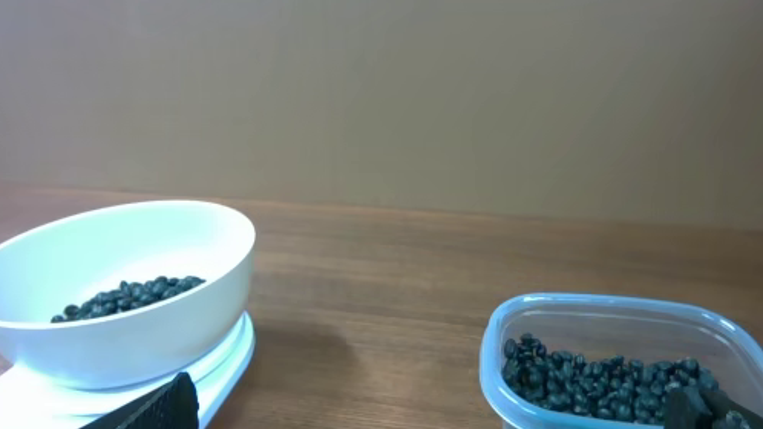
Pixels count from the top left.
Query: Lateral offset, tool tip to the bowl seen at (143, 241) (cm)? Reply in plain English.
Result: 23.8cm left.
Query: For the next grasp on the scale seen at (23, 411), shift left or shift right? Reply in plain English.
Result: Confirmed: left.
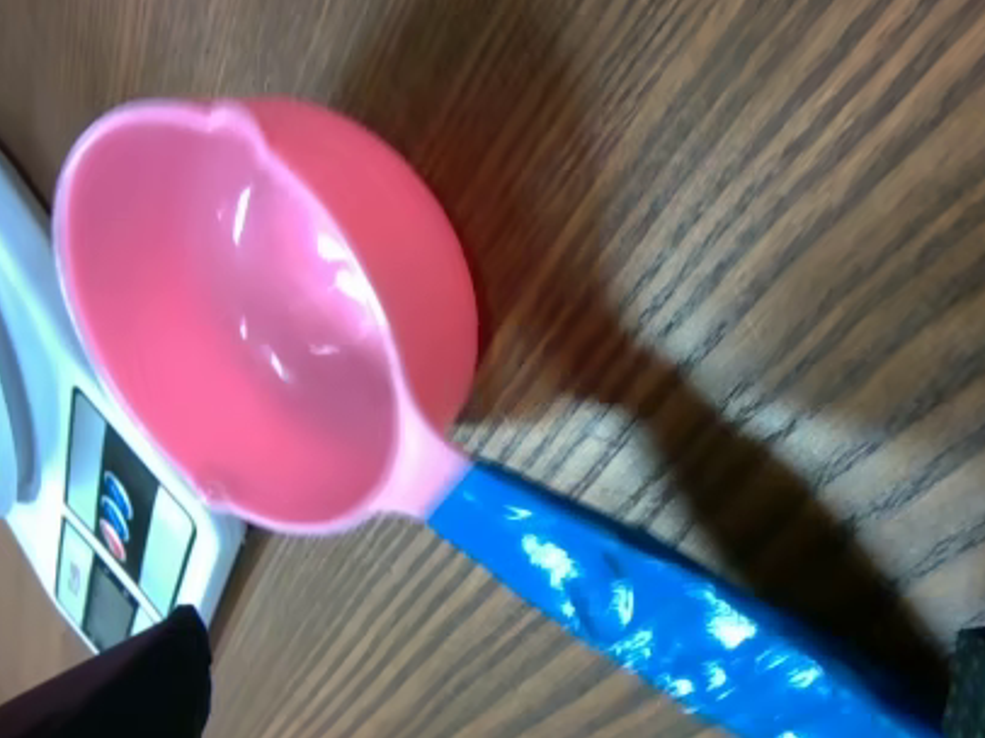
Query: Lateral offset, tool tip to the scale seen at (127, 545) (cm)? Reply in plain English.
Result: 14.4cm left.
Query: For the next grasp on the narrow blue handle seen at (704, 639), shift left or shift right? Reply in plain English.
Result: Confirmed: right.
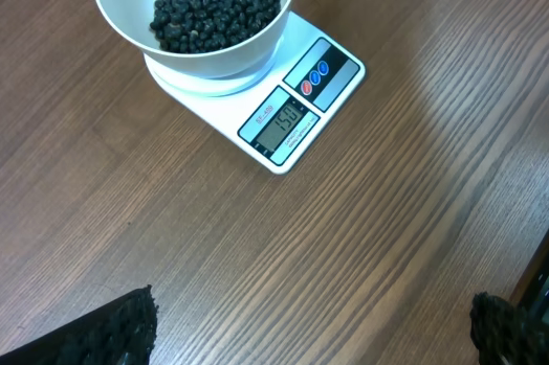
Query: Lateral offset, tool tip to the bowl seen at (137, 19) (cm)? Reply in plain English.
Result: 17.1cm left.
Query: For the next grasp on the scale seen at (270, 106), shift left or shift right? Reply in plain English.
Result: Confirmed: left.
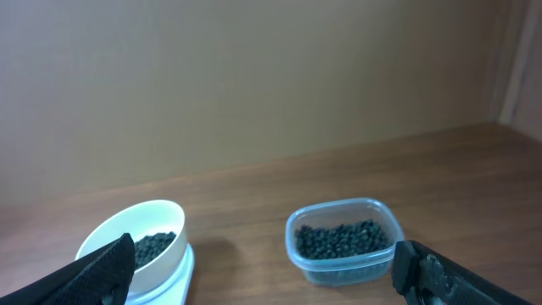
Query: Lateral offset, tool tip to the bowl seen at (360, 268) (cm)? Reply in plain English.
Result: 11.7cm right.
